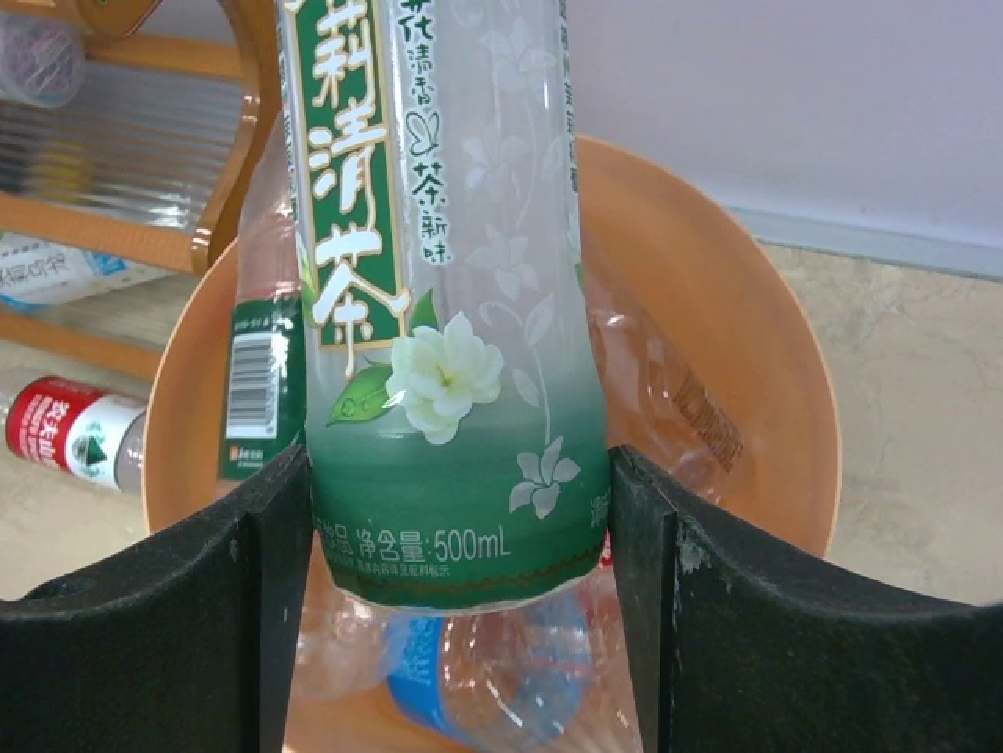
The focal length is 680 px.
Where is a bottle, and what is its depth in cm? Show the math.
Location: (68, 424)
Edges: (52, 467), (75, 382)
Apparent size = sqrt((75 - 52)**2 + (467 - 382)**2) = 88 px
Actual size ~ 5.9 cm
Depth = focal length * actual size / apparent size = 680 * 5.9 / 88 = 45.6 cm
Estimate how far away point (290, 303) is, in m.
0.201
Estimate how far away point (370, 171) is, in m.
0.108
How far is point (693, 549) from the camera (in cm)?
9.0
